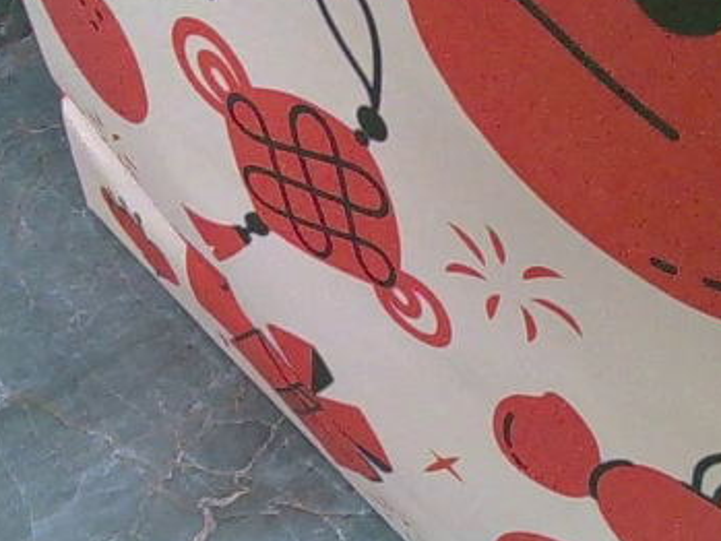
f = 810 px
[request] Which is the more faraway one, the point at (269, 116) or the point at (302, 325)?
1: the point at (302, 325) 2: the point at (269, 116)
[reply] 1
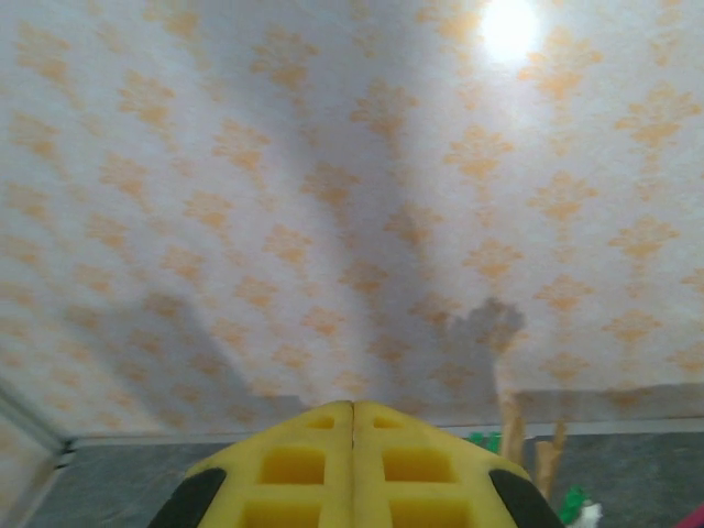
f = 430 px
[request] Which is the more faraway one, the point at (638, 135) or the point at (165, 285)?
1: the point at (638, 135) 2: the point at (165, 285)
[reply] 2
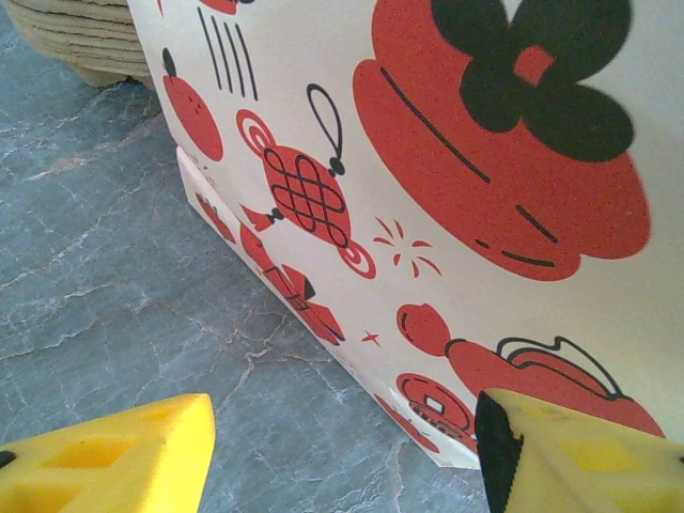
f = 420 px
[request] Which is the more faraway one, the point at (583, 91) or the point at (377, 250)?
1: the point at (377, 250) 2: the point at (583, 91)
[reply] 1
